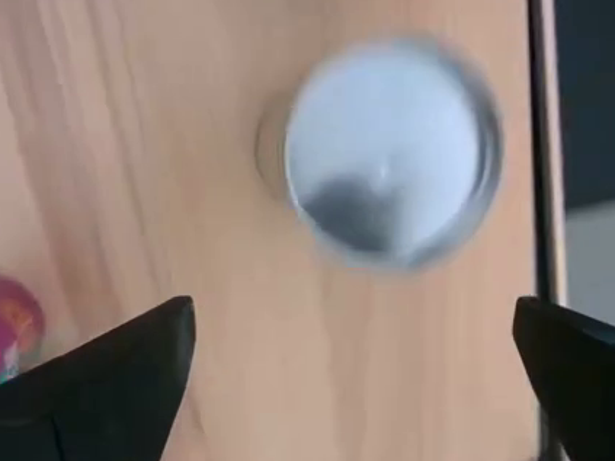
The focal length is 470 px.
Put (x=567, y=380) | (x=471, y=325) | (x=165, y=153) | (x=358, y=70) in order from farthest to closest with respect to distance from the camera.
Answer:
(x=471, y=325) > (x=165, y=153) > (x=358, y=70) > (x=567, y=380)

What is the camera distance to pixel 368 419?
0.958 ft

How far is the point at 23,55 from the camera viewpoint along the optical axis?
241 mm

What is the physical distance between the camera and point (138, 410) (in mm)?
80

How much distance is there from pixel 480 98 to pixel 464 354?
159mm

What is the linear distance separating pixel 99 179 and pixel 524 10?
258 mm

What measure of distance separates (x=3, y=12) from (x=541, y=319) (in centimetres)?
27.4

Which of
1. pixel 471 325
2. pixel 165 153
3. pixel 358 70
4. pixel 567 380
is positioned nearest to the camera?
pixel 567 380

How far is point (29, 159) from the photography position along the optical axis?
251mm

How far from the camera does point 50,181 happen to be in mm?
255

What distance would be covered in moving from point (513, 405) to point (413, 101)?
8.68 inches

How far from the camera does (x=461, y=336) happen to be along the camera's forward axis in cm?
29.6

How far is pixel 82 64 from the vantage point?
0.808 feet

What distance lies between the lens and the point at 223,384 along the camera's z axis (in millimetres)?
268

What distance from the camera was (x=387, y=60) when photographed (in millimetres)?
230

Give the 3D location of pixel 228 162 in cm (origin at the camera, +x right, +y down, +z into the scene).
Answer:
(-4.3, -3.7, 25.9)

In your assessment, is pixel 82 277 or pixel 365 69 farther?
pixel 82 277

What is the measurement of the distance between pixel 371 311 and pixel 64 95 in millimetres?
206

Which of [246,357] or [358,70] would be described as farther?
[246,357]

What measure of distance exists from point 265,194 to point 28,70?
13.6 cm

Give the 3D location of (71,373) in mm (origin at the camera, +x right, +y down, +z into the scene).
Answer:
(-34, 21, 69)

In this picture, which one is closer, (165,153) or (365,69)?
(365,69)

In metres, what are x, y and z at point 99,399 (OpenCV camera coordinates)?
(-0.030, 0.024, 0.068)
